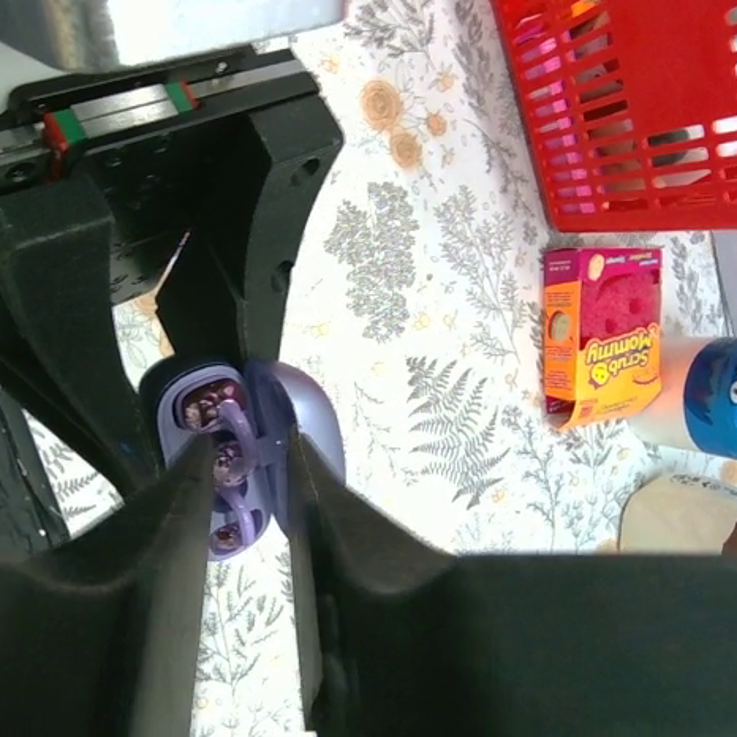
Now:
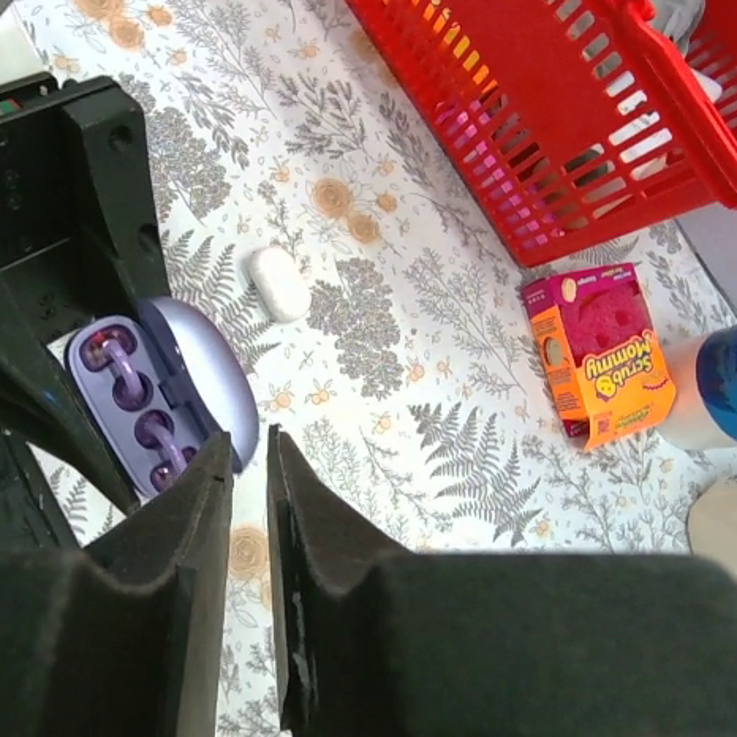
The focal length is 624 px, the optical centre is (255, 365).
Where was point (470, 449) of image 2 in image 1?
[453, 410]
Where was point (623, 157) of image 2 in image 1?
[722, 149]
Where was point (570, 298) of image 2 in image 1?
[594, 276]
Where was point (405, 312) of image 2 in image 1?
[426, 254]
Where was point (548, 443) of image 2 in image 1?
[526, 415]
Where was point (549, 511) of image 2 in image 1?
[509, 481]
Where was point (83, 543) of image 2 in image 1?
[41, 447]
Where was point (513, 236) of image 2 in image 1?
[556, 195]
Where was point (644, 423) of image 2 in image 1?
[620, 413]
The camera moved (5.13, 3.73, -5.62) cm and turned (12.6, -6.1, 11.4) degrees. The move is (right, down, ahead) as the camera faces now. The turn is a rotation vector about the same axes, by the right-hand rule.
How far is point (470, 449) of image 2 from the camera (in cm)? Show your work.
In image 1: (453, 410)
Lens distortion: small
Corrected for the turn = (453, 410) rotated by (-12.6, 6.1, -11.4) degrees = (557, 506)
Disparity in x = 557 − 470 = 87 px
Pixels from centre = 557 − 255 = 302 px
Depth = (focal length × move right − pixels from centre × move ahead) / disparity = (624 × 5.13 − 302 × (-5.62)) / 87 = (3201.12 − (-1697.24)) / 87 = 4898.36 / 87 = 56.3 cm
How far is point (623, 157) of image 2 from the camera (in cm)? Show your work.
In image 1: (722, 149)
Lens distortion: too large to triangulate
Depth by eye ≈ 45.6 cm
